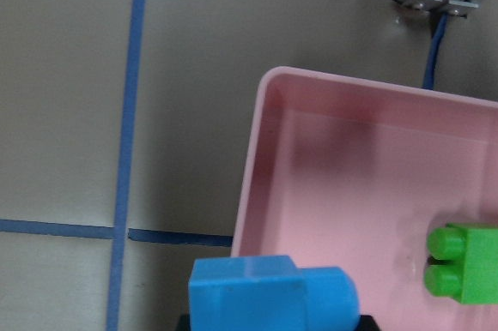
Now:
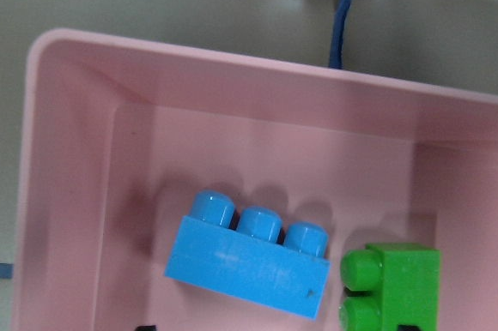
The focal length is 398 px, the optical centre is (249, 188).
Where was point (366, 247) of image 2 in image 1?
[447, 225]
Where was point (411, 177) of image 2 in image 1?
[485, 171]
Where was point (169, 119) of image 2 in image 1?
[299, 121]
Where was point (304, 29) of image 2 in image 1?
[406, 51]
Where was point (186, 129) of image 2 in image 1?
[312, 129]
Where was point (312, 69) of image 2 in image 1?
[450, 94]
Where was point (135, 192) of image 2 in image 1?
[270, 178]
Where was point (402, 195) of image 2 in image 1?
[476, 186]
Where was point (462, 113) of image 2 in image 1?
out of view
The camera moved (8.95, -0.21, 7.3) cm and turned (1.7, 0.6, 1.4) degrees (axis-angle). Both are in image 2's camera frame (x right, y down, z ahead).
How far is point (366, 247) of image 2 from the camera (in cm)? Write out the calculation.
Same point in image 1: (447, 225)
Lens distortion: small
Without the rotation = (447, 225) rotated by (-1.7, -0.6, -1.4) degrees = (443, 232)
Shift in x = 443 - 366 = 77 px
Pixels from centre = 443 - 249 = 194 px
Depth = (focal length × move right - pixels from centre × move ahead) / shift = (398 × 8.95 - 194 × 7.3) / 77 = (3562.1 - 1416.2) / 77 = 2145.9 / 77 = 27.9 cm
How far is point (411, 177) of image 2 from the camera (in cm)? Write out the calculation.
Same point in image 1: (485, 171)
Lens distortion: small
Without the rotation = (485, 171) rotated by (-1.7, -0.6, -1.4) degrees = (479, 177)
Shift in x = 479 - 411 = 68 px
Pixels from centre = 479 - 249 = 230 px
Depth = (focal length × move right - pixels from centre × move ahead) / shift = (398 × 8.95 - 230 × 7.3) / 68 = (3562.1 - 1679) / 68 = 1883.1 / 68 = 27.7 cm
